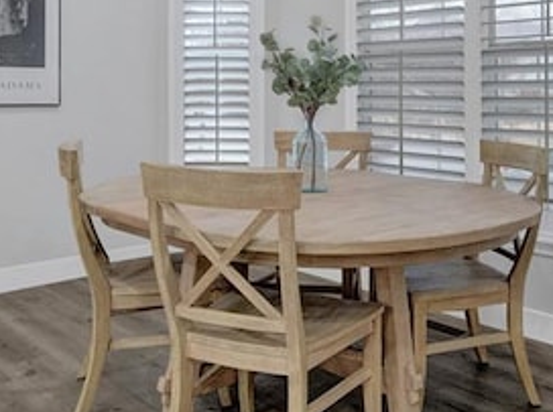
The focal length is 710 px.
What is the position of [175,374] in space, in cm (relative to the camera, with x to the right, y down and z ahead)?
(-28, 48, 223)

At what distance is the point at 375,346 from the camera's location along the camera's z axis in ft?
7.78

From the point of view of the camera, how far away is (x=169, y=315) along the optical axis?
2217 millimetres

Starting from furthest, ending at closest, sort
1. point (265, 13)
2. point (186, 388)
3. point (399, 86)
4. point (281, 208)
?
point (265, 13) > point (399, 86) > point (186, 388) > point (281, 208)

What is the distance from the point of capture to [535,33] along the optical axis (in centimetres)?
315

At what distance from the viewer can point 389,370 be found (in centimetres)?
247

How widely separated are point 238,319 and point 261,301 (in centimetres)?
11

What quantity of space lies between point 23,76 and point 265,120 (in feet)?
4.90

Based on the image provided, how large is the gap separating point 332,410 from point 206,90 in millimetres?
2701

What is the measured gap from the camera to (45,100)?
14.7 feet

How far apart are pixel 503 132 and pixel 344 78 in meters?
1.11

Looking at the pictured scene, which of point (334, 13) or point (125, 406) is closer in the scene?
point (125, 406)

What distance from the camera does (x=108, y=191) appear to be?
2814 mm

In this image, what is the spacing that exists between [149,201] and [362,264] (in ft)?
2.06

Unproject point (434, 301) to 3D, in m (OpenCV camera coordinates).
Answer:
(0.55, 0.33, 2.51)

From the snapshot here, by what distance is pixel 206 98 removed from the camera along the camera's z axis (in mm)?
4861

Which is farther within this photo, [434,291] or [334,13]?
[334,13]

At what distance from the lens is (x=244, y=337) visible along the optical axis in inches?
84.7

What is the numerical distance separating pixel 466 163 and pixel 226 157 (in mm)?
1852

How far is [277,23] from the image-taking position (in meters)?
4.69

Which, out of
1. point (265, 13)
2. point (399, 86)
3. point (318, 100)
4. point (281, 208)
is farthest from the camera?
point (265, 13)

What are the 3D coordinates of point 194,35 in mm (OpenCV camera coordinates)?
(-553, -1165, 4816)

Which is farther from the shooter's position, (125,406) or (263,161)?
(263,161)
